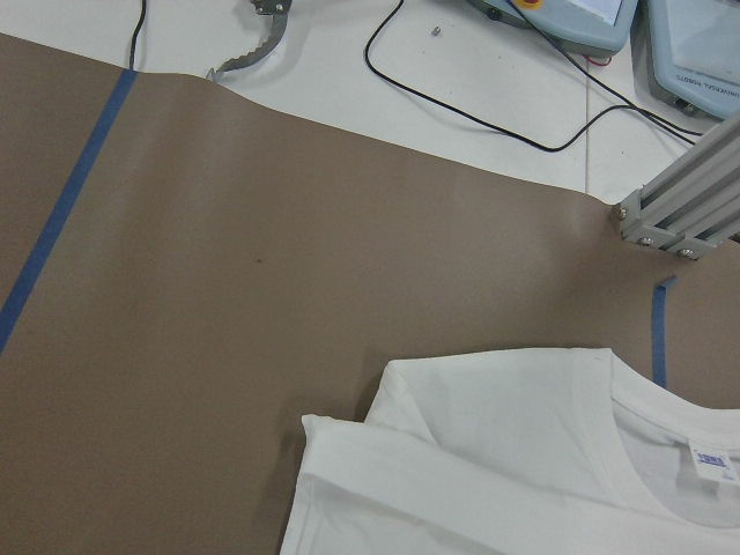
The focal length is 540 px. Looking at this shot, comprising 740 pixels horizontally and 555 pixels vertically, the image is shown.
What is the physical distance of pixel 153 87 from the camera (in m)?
0.368

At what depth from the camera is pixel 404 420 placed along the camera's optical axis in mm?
315

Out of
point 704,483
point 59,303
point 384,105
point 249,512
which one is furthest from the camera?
point 384,105

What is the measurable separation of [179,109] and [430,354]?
0.235 meters

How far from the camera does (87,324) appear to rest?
30.0 cm

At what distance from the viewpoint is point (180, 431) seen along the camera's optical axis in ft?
0.945

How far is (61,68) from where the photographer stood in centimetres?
36.0

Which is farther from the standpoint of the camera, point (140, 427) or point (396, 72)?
point (396, 72)

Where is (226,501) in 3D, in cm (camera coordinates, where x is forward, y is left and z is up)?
(28.0, 7.5, -11.5)

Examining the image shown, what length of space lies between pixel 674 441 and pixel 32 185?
1.414ft

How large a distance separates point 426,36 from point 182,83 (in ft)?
1.035

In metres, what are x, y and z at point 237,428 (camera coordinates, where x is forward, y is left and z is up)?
(0.295, 0.073, -0.081)

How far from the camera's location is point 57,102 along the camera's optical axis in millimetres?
350

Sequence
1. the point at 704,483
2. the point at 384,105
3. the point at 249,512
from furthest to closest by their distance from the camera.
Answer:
the point at 384,105 > the point at 704,483 > the point at 249,512

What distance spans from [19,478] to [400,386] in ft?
0.667

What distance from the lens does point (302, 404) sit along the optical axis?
0.307 meters

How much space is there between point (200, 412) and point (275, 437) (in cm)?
4.3

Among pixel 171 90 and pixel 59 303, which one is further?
pixel 171 90

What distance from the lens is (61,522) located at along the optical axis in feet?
0.855

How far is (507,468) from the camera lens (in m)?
0.317

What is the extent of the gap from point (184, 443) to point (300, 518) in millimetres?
73

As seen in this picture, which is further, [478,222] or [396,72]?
[396,72]

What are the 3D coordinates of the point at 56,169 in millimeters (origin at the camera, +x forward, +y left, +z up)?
(332, 194, 69)
